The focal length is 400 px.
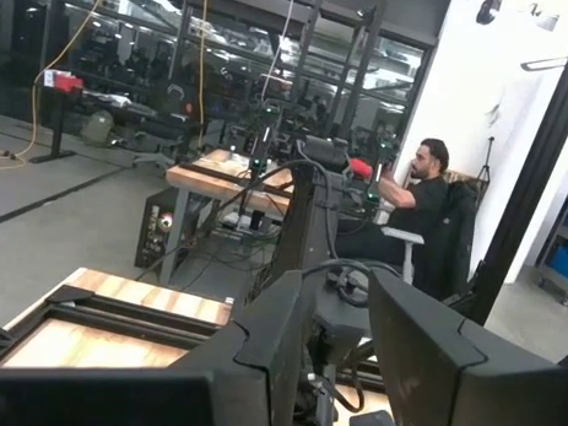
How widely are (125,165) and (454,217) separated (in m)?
3.948

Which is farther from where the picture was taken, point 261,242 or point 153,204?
point 261,242

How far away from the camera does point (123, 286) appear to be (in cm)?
85.2

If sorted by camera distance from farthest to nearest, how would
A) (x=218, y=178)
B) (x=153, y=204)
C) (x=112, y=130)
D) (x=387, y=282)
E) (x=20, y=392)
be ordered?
1. (x=112, y=130)
2. (x=153, y=204)
3. (x=218, y=178)
4. (x=387, y=282)
5. (x=20, y=392)

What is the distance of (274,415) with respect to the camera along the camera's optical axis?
0.061m

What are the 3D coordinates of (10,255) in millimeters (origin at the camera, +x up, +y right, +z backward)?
(-256, -1628, -2425)

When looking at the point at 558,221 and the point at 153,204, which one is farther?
the point at 558,221

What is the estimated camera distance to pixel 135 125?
4608 mm

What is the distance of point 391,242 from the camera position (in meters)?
2.303

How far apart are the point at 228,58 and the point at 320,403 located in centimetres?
464.8

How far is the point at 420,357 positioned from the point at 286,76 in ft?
15.782

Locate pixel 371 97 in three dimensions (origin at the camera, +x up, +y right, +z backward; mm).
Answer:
(1445, 1094, -4945)

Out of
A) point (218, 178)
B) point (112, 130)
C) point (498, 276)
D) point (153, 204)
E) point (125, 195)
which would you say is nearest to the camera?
point (498, 276)

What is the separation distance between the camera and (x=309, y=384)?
0.355 metres

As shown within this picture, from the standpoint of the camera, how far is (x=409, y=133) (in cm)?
475.9

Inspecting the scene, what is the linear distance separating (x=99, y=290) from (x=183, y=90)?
4091mm

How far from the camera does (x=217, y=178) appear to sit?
80.77 inches

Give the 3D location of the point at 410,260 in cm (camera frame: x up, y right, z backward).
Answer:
(-28.0, 74.1, -229.1)

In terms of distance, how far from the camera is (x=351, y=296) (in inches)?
15.96

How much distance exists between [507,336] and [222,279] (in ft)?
7.639

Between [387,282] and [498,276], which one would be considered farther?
[498,276]

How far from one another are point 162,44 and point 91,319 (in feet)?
14.386

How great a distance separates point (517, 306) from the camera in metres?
3.808
